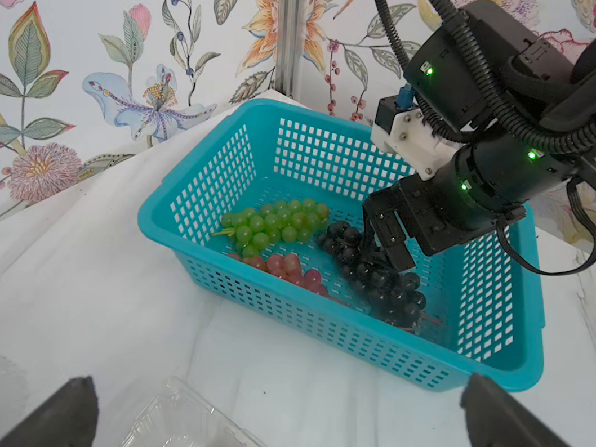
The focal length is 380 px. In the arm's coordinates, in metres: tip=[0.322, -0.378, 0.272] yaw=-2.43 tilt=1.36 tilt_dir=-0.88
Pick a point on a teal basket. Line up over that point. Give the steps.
Teal basket: pixel (334, 337)
Going straight down, the gripper lands: below the picture
Gap right in the picture ~ 0.064 m
Gap up in the picture ~ 0.149 m
Picture right, in the arm's axes = (cos(yaw), sin(yaw)) = (cos(-2.43), sin(-2.43)) = (-0.757, -0.653)
Picture up, in the arm's axes = (-sin(yaw), cos(yaw)) = (0.653, -0.757)
Move = gap right * picture right + gap up * picture up = 0.064 * (-0.757, -0.653) + 0.149 * (0.653, -0.757) = (0.049, -0.155) m
Target = tip + move = (0.322, -0.378) + (0.049, -0.155) = (0.371, -0.533) m
Distance to move = sqrt(0.049**2 + (-0.155)**2) = 0.163 m
Lined up before the move (within 0.02 m)? 0.163 >= 0.02, so no
